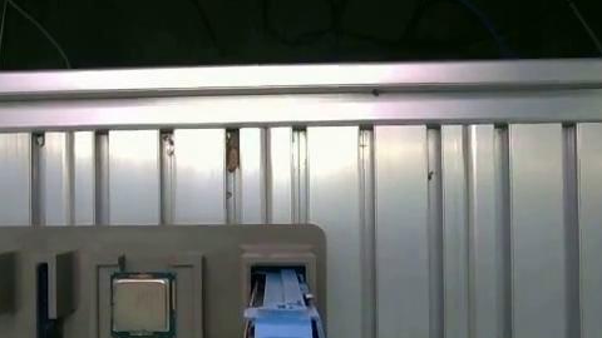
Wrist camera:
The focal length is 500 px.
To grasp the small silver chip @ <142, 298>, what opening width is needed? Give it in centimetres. 3.4
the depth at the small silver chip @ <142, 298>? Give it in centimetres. 27.7
